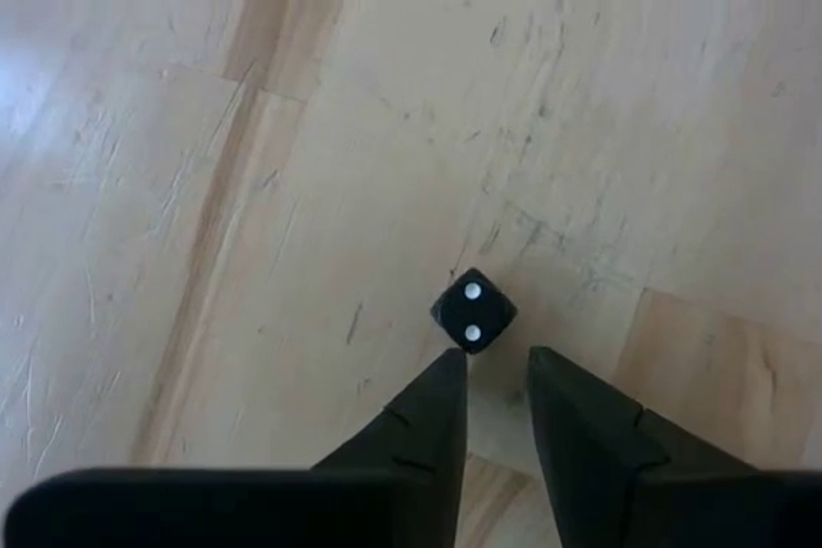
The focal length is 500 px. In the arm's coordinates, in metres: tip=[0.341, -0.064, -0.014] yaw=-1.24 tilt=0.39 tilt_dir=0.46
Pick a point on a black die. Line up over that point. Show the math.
Black die: at (474, 309)
Spot straight below the gripper: (501, 362)
Error right in the picture ≈ -0.007 m
Error up in the picture ≈ 0.012 m
Picture right, in the arm's axes = (cos(yaw), sin(yaw)) = (cos(-1.24), sin(-1.24)) = (0.325, -0.946)
Picture up, in the arm's axes = (-sin(yaw), cos(yaw)) = (0.946, 0.325)
Move = error right * picture right + error up * picture up = -0.007 * (0.325, -0.946) + 0.012 * (0.946, 0.325) = (0.009, 0.011) m
Goal = tip + move = (0.341, -0.064) + (0.009, 0.011) = (0.350, -0.053) m
Distance to move = sqrt(0.009^2 + 0.011^2) = 0.014 m
Lined up before the move (within 0.02 m)? 0.014 < 0.02, so yes
